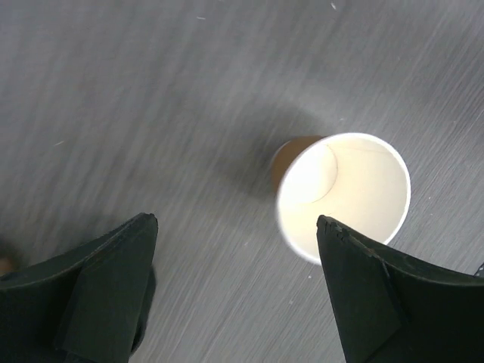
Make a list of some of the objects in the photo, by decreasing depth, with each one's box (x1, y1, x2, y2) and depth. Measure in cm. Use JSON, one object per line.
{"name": "brown object", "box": [0, 257, 15, 276], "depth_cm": 25.4}
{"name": "brown paper cup", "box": [271, 133, 411, 264], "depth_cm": 23.3}

